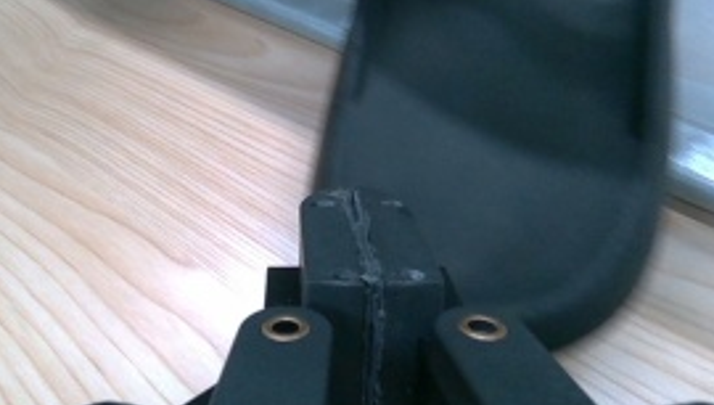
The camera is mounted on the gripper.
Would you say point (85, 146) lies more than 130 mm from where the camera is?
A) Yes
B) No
A
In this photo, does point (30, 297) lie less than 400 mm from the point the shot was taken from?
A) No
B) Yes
B
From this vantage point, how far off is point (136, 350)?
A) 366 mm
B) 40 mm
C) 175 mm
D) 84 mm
C
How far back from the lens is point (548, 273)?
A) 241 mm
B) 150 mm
B
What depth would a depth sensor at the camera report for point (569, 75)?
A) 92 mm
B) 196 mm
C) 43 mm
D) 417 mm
B
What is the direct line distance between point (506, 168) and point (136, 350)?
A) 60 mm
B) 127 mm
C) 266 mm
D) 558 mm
B
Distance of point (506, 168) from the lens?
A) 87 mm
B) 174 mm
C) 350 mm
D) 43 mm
B
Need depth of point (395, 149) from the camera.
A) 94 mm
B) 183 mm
B
